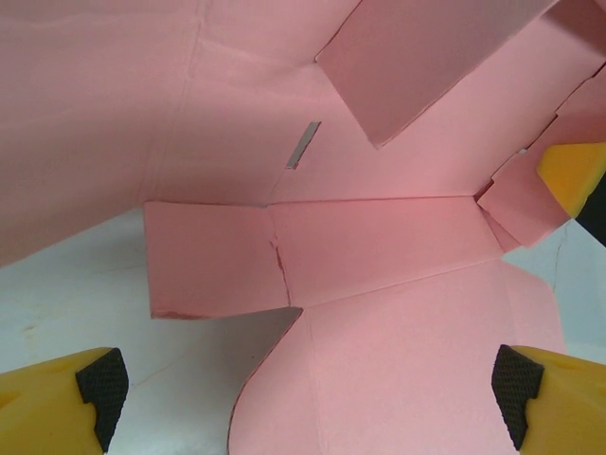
How far from the spot at pixel (581, 411) is the spot at pixel (382, 295)? Give it in metres. Roughly is fine.
0.10m
depth from camera for the spot at pixel (399, 298)
Give it in metres. Roughly is fine.
0.17m
How far away does the spot at pixel (297, 108) sit from the point where this was shot? Give it in metres. Roughly is fine.
0.11m
Hey, which is nearer the camera, the spot at pixel (581, 411) or the spot at pixel (457, 342)?
the spot at pixel (581, 411)
